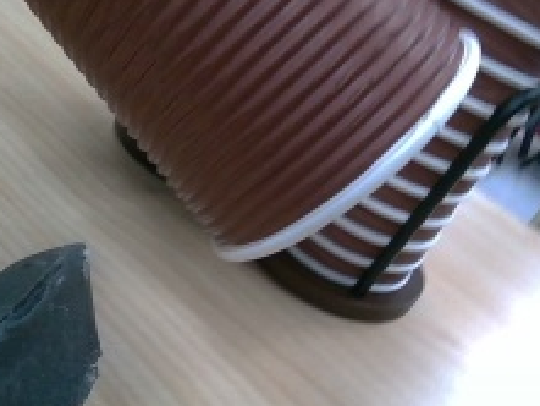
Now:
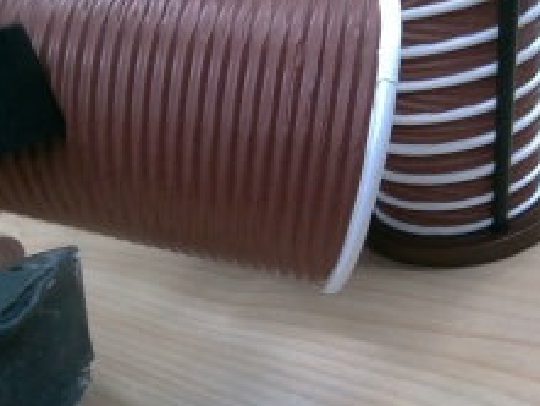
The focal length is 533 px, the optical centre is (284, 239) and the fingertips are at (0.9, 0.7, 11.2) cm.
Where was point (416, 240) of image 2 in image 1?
[289, 261]
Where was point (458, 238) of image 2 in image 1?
[321, 280]
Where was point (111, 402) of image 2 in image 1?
out of view
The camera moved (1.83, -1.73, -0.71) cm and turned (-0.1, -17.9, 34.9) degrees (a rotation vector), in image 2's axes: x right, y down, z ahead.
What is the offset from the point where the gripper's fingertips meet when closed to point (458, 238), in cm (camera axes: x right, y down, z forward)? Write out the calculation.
Same point in image 1: (321, 280)
Lens distortion: small
Corrected for the turn = (321, 280) rotated by (0.1, 17.9, -34.9) degrees = (506, 199)
Parallax in x = 506 − 458 = 48 px
Pixels from centre = 506 − 284 = 222 px
Depth = (focal length × move right − pixels from centre × move ahead) ÷ parallax = (533 × 1.83 − 222 × (-0.71)) ÷ 48 = (975.39 − (-157.62)) ÷ 48 = 1133.01 ÷ 48 = 23.6 cm
Right of the camera = (x − centre x) × depth ÷ focal length = (458 − 284) × 23.6 ÷ 533 = 7.7 cm
Down from the camera = (y − centre y) × depth ÷ focal length = (238 − 239) × 23.6 ÷ 533 = 0.0 cm
Offset = (right, down, depth) − fingertips = (7.7, 0.0, 23.6) − (0.9, 0.7, 11.2) = (6.8, -0.7, 12.4) cm
Between the fingers? no
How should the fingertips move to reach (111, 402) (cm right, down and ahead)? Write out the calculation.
Same point in image 1: out of view, so can't triangulate
Depth ≈ 22.9 cm
Right of the camera = (x − centre x) × depth ÷ focal length = (111 − 284) × 22.9 ÷ 533 = -7.4 cm
Down from the camera = (y − centre y) × depth ÷ focal length = (402 − 239) × 22.9 ÷ 533 = 7.0 cm
Offset = (right, down, depth) − fingertips = (-7.4, 7.0, 22.9) − (0.9, 0.7, 11.2) = (-8.3, 6.3, 11.7) cm
Between the fingers? no
